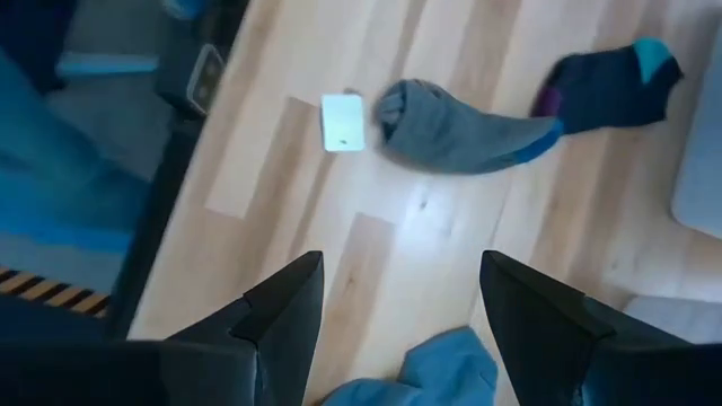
Which way should I jog the tool to line it up with the teal garment at pixel column 650, row 49, left or right?
right

How far does the grey-blue garment at pixel column 457, row 140 sit to either side of the jaws, in m? Round it.
right: 0.07 m

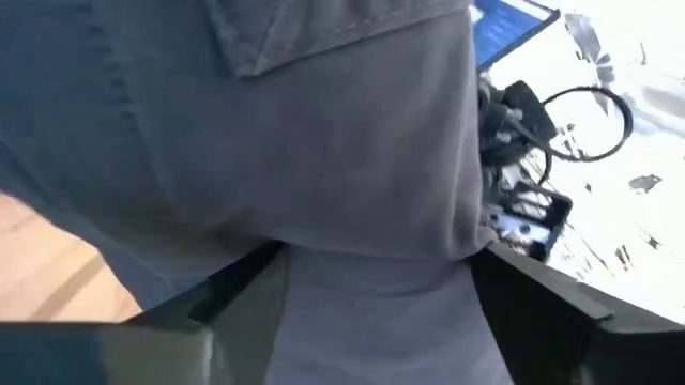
Which way should I jog the tool to line it up with the grey-blue garment at pixel column 222, row 124, left or right?
left

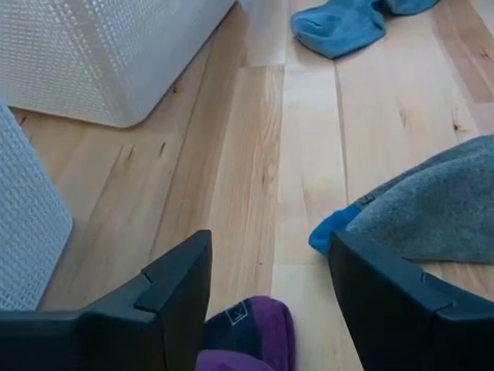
Which way should I jog the tool to line it up with the cloth at pixel column 470, row 208, left or right?
right

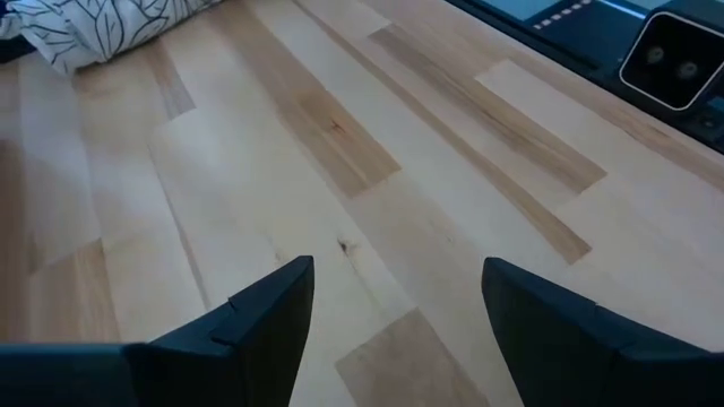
Which way should I jog the tool to line it up with the cloth at pixel column 79, row 32, left or right?
left

